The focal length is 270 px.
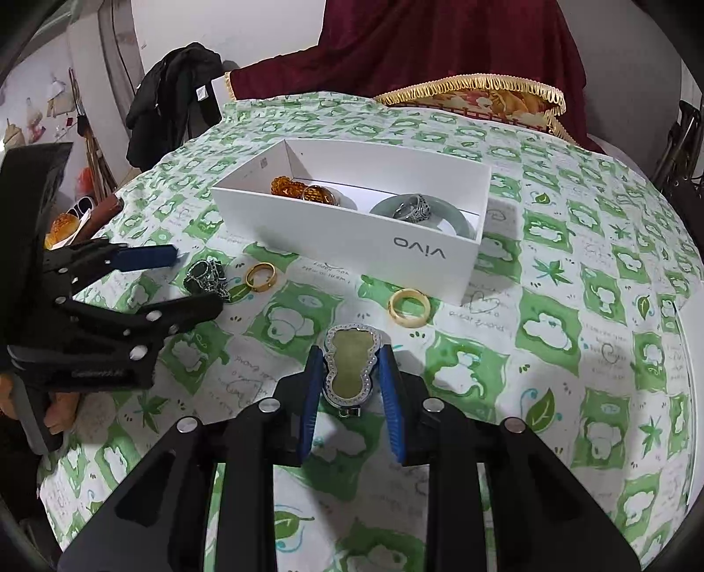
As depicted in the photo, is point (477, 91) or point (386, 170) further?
point (477, 91)

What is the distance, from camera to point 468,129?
0.307m

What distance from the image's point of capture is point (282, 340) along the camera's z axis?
138mm

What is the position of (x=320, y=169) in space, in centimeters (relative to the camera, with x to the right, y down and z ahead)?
(-2.8, -10.9, 23.0)

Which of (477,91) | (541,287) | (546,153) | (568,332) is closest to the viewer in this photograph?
(568,332)

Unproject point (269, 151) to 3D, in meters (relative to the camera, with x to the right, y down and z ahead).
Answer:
(-0.072, -0.122, 0.212)

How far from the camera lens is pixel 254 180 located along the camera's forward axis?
21.0 cm

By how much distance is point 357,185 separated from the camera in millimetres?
224

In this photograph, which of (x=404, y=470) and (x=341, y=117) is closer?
(x=404, y=470)

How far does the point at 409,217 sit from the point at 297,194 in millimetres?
88

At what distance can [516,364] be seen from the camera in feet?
0.369

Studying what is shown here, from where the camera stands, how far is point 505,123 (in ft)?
1.153

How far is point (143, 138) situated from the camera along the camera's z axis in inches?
27.29

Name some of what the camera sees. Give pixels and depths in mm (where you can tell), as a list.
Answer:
- box [352, 238]: 143 mm
- silver ring [414, 207]
- black garment [176, 93]: 642 mm
- gourd-shaped pendant [352, 368]: 119 mm
- pale jade bangle [462, 222]

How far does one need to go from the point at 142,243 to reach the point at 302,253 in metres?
0.193

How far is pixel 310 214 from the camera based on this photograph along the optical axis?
0.473 ft

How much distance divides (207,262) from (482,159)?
282 mm

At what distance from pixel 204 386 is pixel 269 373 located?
0.039 m
